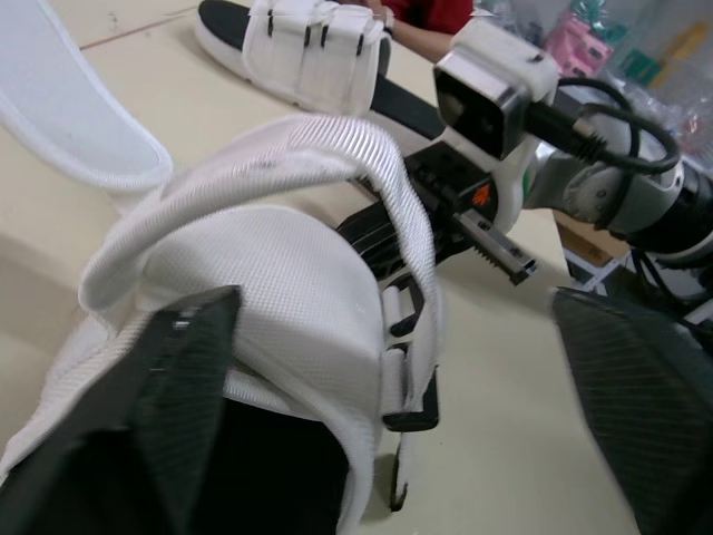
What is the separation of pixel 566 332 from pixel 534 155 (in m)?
0.163

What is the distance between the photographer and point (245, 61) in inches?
13.31

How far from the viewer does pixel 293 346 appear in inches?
4.28

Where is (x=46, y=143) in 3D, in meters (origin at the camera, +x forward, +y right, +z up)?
(0.131, -0.094, 0.038)

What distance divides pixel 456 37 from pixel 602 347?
15.0 cm

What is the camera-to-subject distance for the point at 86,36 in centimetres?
29.5

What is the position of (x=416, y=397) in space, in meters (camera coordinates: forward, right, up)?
(0.117, 0.016, -0.035)

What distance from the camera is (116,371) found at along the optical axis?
0.209 feet

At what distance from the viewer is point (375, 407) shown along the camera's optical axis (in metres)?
0.119

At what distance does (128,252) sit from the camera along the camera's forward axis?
0.085 metres

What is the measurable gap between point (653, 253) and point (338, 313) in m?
0.288

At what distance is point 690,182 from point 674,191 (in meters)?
0.018

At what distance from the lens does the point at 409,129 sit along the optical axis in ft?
1.171

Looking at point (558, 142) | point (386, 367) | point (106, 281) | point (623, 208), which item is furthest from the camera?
point (623, 208)

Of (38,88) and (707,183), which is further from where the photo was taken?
(707,183)

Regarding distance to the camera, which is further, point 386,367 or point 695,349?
point 386,367

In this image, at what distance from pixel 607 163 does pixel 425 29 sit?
0.940m

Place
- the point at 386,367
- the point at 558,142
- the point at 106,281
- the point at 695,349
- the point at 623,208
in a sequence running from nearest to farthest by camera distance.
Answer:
1. the point at 695,349
2. the point at 106,281
3. the point at 386,367
4. the point at 558,142
5. the point at 623,208

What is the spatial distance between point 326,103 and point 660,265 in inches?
11.49

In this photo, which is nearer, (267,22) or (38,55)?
(38,55)

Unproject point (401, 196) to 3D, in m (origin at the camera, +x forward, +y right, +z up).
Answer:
(0.085, 0.009, 0.014)

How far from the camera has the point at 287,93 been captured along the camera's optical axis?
0.351m

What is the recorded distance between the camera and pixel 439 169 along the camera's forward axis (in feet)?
0.693
